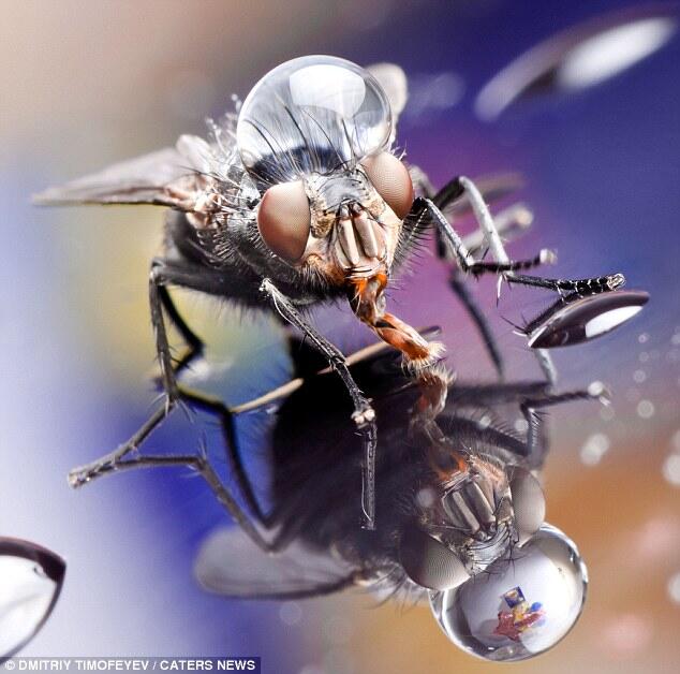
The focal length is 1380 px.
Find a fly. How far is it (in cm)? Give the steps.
Location: (301, 223)
Endpoints: (35, 198), (619, 275)
Span in pixels = sqrt((619 - 35)^2 + (275 - 198)^2) = 589 px
True span ≈ 1.0 cm
Depth = focal length * true span / span in pixels = 1380 * 1.0 / 589 = 2.3 cm
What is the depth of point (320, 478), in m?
0.02
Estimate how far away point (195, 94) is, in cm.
3.2
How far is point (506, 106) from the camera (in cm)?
2.9
